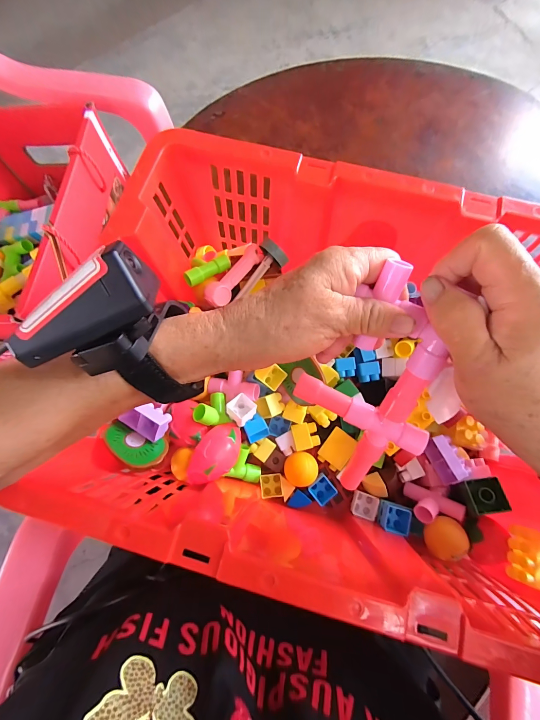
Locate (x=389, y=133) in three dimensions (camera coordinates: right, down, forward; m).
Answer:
(0.197, -0.373, 0.512)

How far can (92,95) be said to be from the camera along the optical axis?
1.573ft

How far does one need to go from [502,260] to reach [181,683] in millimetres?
279

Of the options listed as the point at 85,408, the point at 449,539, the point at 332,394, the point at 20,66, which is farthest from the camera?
the point at 20,66

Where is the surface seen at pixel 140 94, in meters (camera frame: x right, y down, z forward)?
(-0.210, -0.430, 0.504)

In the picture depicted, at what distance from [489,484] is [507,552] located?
0.06 m

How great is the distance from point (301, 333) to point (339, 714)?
0.23m

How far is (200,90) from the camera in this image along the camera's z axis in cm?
123.4

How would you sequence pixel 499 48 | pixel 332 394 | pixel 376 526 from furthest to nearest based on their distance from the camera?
pixel 499 48, pixel 376 526, pixel 332 394

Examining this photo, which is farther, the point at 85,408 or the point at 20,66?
the point at 20,66

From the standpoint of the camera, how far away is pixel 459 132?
518 mm

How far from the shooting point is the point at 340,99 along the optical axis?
1.774ft

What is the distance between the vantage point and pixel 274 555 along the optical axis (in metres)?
0.32

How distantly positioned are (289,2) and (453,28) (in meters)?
0.71

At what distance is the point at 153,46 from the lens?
1.35 metres

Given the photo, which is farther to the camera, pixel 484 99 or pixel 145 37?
pixel 145 37

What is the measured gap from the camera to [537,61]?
1.25 m

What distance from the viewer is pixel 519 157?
51.7cm

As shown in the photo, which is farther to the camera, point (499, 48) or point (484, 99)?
point (499, 48)

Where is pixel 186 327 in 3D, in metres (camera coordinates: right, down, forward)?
(-0.047, -0.018, 0.173)

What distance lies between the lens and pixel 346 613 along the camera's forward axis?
0.19 m

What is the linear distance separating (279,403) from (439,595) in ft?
0.67

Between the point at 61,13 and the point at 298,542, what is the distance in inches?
81.86
